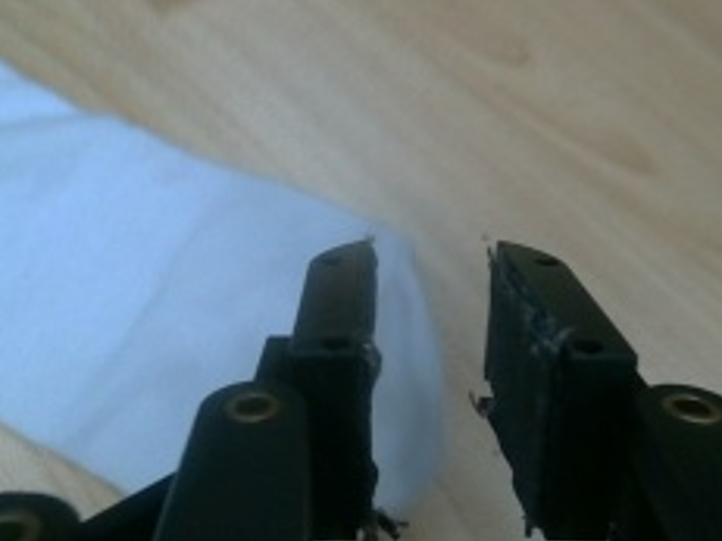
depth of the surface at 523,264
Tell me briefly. About 9.6 centimeters.
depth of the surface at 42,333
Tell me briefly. About 16.4 centimeters.
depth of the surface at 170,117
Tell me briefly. About 18.9 centimeters.
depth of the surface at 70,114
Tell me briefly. About 18.5 centimeters.
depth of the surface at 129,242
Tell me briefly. About 17.4 centimeters.
